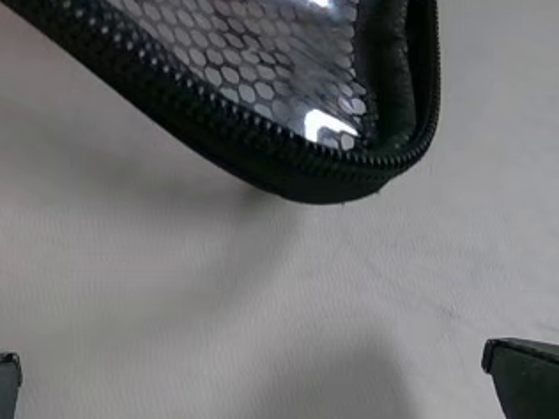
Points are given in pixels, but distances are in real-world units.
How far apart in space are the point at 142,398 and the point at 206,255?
29 mm

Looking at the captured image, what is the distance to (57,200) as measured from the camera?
11.8cm

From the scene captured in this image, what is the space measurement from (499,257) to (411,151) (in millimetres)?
47

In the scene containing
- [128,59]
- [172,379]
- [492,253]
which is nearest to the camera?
[128,59]

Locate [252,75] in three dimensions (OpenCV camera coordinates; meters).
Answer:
(-0.004, -0.020, 0.109)

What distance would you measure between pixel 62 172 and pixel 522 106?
107 millimetres

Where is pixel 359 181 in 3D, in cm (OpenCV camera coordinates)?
(1.1, -0.4, 10.4)

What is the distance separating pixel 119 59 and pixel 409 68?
6.1 centimetres

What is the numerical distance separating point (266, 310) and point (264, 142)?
4.0 centimetres

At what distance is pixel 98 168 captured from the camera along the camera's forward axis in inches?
4.88

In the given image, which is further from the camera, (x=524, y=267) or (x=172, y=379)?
(x=524, y=267)

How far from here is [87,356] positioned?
10.7cm

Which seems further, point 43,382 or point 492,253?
point 492,253

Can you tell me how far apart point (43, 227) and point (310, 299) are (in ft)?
0.162

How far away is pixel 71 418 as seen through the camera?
0.101m

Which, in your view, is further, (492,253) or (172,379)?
(492,253)

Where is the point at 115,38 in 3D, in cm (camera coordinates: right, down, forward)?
(-1.9, -2.0, 8.2)

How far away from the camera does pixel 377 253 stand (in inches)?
5.48

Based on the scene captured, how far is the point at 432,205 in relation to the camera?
0.148 m

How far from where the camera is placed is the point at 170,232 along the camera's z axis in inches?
4.89

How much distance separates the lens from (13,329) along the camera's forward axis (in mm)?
105

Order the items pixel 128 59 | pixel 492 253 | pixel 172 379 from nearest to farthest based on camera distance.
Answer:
pixel 128 59 < pixel 172 379 < pixel 492 253

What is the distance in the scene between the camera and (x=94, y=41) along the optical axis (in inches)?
3.20
